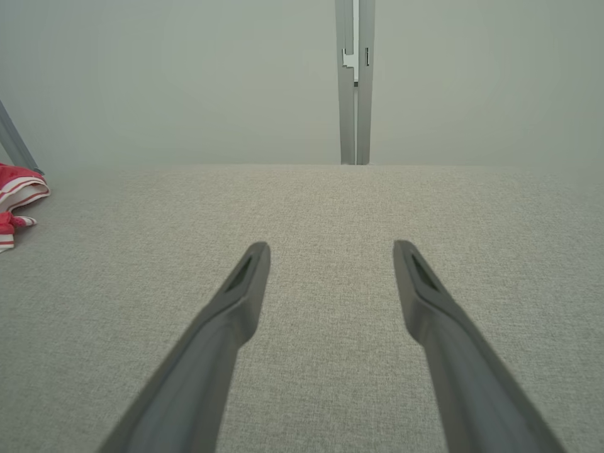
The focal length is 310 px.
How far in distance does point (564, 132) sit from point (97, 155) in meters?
1.223

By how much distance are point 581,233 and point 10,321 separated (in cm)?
55.9

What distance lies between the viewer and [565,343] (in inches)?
8.29

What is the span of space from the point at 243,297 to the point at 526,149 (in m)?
0.832

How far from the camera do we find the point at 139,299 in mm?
284

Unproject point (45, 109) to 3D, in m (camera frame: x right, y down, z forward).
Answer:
(-0.713, -0.327, 0.879)

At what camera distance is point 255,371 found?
0.222m

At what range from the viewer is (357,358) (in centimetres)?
22.0

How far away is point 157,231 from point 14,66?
857 mm

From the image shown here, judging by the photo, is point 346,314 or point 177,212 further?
point 177,212

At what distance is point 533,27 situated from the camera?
0.556 meters

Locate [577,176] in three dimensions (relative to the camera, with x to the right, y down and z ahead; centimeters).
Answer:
(38.7, -7.0, 40.6)

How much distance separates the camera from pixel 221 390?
68 millimetres

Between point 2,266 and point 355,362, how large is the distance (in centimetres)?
39.2

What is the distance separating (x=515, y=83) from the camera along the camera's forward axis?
61.8 centimetres

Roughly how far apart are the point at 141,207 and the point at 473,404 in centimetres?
43.8

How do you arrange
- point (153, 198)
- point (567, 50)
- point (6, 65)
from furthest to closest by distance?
point (6, 65), point (567, 50), point (153, 198)

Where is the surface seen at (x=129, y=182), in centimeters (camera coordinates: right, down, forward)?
(-27.2, -7.0, 50.4)

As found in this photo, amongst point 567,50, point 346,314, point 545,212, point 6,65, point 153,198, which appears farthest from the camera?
point 6,65

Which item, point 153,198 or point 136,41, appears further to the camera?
point 136,41

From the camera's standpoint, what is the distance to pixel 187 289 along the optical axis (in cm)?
28.7

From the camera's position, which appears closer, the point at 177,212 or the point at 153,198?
the point at 177,212

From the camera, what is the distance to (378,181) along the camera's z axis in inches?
17.09
